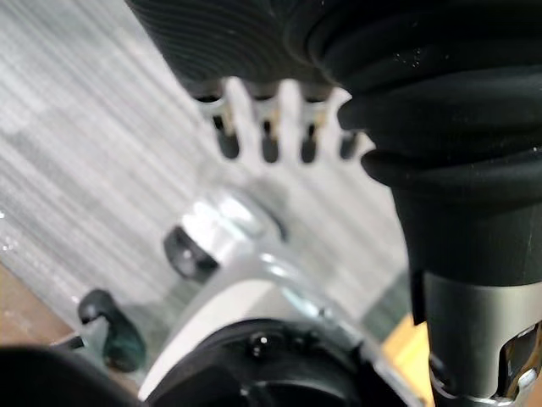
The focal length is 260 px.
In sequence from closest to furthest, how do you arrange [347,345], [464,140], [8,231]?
[464,140], [347,345], [8,231]

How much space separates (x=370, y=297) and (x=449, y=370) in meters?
0.599

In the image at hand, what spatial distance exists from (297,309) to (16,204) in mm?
646

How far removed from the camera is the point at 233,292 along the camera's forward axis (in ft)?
0.604

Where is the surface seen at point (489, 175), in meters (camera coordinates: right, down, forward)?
(0.046, -0.008, 0.057)

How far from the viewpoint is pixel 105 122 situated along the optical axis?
0.532 meters

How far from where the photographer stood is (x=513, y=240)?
6.6cm

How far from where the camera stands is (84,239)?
0.535 m

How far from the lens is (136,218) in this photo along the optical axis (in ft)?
1.797

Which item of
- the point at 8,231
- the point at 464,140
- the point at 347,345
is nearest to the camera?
the point at 464,140

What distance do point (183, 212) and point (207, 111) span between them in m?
0.438

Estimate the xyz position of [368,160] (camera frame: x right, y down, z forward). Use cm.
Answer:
(2.7, -1.5, 7.8)

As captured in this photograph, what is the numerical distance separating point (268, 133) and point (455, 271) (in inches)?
6.16

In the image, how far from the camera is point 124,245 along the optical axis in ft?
1.793

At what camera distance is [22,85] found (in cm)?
50.4

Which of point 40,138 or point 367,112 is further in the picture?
point 40,138

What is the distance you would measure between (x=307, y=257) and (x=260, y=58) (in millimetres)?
531

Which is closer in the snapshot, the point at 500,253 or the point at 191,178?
the point at 500,253

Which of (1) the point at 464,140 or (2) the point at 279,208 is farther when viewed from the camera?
(2) the point at 279,208

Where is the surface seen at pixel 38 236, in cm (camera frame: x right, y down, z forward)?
(-49.1, 5.1, 52.1)

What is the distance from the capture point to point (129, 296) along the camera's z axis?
552mm

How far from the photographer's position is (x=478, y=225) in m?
0.065

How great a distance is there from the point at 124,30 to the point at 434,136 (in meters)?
0.692
